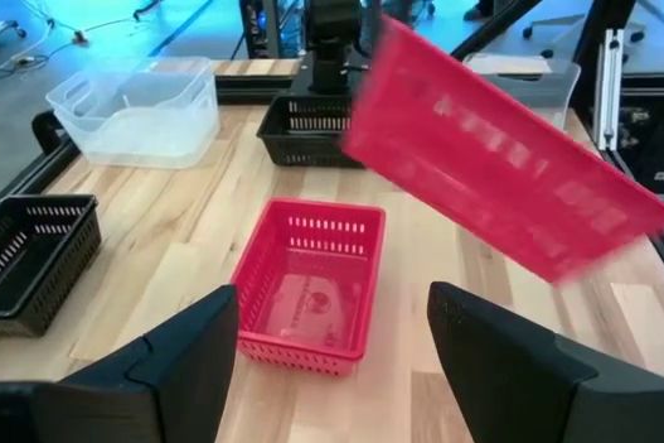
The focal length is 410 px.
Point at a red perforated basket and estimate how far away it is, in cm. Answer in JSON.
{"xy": [306, 271], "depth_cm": 40.8}
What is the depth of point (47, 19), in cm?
405.1
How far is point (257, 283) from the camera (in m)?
0.371
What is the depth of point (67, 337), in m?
0.386
